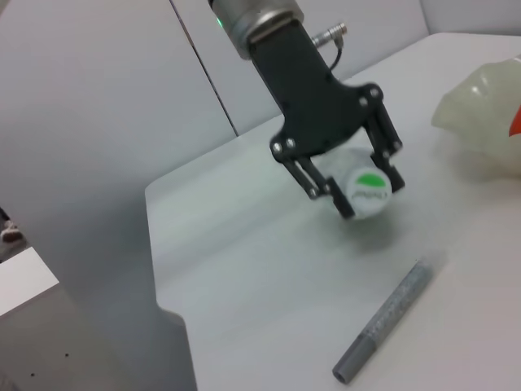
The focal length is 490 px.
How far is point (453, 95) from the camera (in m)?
0.498
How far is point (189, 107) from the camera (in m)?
0.832
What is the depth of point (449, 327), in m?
0.320
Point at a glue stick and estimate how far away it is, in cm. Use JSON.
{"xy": [369, 194], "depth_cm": 38.5}
